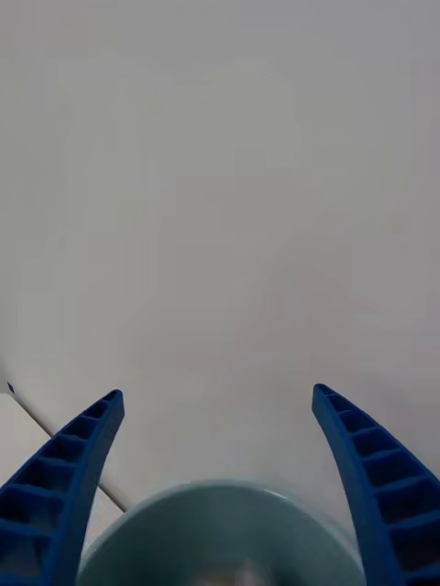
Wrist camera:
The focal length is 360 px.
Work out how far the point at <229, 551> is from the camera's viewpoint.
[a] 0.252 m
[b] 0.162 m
a
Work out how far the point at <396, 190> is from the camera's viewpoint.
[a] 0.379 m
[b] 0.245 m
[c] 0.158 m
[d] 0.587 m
c
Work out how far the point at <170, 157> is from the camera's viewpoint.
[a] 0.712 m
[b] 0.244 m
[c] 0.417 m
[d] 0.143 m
b
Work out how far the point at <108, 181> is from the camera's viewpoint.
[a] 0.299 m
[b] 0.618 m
a
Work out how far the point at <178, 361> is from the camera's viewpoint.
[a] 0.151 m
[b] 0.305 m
b
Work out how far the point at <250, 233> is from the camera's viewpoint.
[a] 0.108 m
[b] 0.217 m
b
